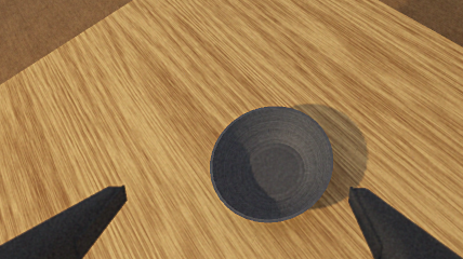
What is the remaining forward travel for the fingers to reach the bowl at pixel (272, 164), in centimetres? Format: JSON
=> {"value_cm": 23.0}
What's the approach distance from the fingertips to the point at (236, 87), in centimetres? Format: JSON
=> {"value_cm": 32.6}
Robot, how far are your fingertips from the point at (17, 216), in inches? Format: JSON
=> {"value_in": 16.7}
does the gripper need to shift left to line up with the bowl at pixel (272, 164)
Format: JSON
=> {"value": false}
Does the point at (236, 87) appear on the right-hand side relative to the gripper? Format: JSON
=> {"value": false}
